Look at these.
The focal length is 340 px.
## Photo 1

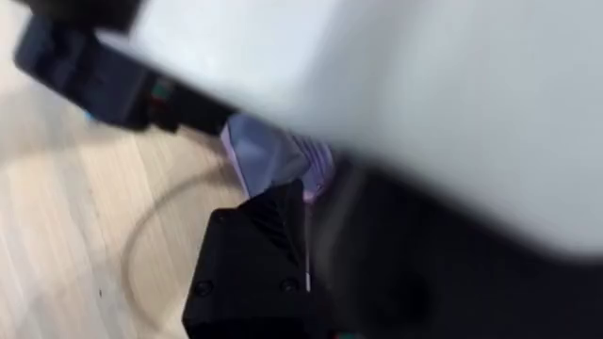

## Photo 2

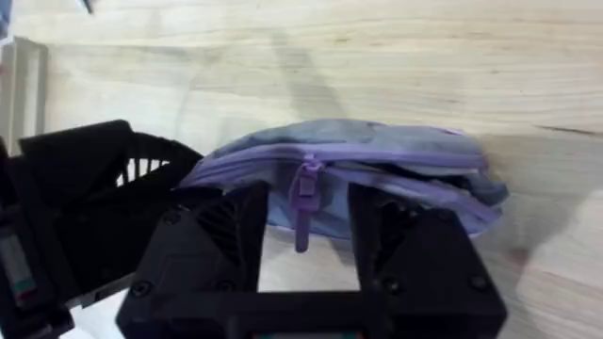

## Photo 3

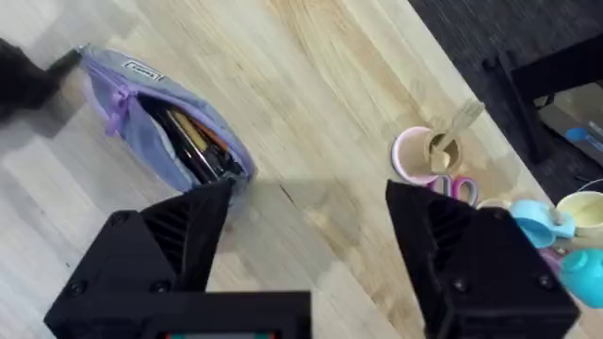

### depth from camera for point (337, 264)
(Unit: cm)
45.9 centimeters

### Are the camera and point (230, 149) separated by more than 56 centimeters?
no

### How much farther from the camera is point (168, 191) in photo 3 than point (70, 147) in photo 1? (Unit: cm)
12.6 centimeters

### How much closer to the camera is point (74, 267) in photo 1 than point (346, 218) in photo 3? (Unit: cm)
17.2 centimeters

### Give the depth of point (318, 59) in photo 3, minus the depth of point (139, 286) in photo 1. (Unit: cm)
17.1 centimeters

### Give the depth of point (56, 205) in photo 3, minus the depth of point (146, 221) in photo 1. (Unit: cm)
9.3 centimeters

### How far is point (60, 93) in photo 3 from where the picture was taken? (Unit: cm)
40.3 centimeters

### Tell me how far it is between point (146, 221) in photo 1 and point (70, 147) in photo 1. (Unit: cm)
9.0 centimeters

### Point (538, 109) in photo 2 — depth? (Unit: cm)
22.6 centimeters

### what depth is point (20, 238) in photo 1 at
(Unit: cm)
28.9 centimeters

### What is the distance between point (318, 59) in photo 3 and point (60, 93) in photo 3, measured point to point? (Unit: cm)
31.8 centimeters

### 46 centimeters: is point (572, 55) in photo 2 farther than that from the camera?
no

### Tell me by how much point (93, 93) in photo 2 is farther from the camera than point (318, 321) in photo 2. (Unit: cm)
36.6 centimeters

